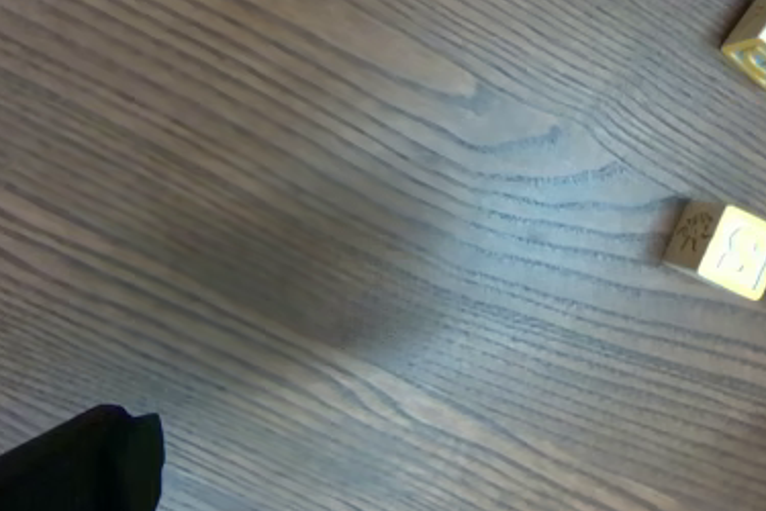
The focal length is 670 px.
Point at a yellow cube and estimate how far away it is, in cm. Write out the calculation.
Location: (728, 244)
Endpoints: (711, 283), (741, 211)
Size in the image = √((741 − 711)² + (283 − 211)²) = 78 px
Actual size ≈ 3.1 cm
Distance from the camera = focal length × actual size / size in the image = 670 × 3.1 / 78 = 26.6 cm
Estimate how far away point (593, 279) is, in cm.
28.5
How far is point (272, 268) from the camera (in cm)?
26.1
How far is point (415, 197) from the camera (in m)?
0.269
